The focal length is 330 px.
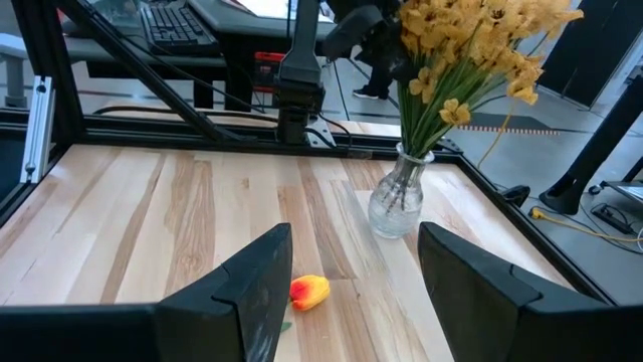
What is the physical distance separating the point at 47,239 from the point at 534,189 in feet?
9.351

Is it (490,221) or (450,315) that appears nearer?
(450,315)

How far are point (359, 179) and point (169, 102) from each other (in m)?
0.353

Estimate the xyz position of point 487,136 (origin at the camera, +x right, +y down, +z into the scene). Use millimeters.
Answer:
(1642, -461, 3298)

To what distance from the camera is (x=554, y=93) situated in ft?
17.033

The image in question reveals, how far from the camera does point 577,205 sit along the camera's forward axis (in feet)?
7.596

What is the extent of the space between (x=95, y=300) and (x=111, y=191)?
18.8cm

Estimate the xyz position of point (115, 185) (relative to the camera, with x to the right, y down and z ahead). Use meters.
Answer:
(-0.310, 0.006, 0.472)

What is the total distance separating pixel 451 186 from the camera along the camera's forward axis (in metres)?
0.642

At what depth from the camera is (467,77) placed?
32.6 cm

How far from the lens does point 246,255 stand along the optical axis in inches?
3.06

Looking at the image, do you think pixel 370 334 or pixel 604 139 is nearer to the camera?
pixel 370 334

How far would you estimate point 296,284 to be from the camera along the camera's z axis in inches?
13.84

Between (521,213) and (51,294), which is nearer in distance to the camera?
(51,294)

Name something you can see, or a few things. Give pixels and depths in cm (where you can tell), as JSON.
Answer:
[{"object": "clear vase", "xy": [396, 205]}, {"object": "orange tulip", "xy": [308, 292], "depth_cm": 34.7}]

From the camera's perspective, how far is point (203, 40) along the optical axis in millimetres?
900

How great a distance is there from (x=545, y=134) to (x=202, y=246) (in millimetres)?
4214

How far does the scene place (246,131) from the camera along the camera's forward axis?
65.1 centimetres
